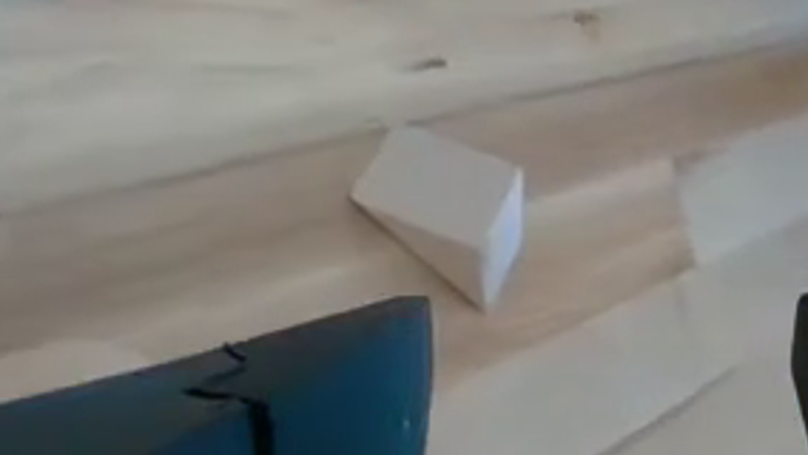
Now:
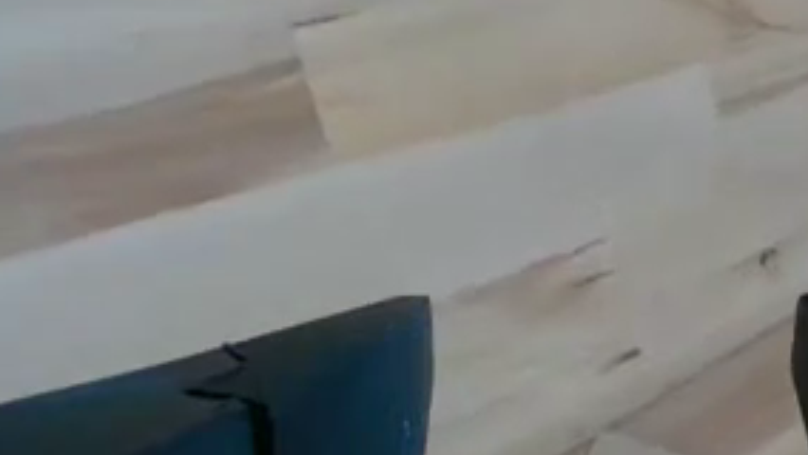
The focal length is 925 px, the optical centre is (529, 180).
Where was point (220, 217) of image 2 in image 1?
out of view
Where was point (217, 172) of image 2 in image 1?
out of view
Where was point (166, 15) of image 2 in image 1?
out of view
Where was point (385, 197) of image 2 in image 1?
out of view
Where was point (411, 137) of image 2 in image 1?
out of view
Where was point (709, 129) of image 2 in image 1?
out of view
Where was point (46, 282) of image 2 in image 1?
out of view
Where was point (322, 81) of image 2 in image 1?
out of view
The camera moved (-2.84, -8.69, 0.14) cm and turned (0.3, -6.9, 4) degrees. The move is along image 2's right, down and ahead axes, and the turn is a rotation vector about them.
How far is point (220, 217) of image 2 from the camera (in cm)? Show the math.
Match in image 1: out of view, so can't triangulate
Estimated depth ≈ 22.0 cm
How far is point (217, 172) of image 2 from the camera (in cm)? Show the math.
Match in image 1: out of view, so can't triangulate
Estimated depth ≈ 22.1 cm
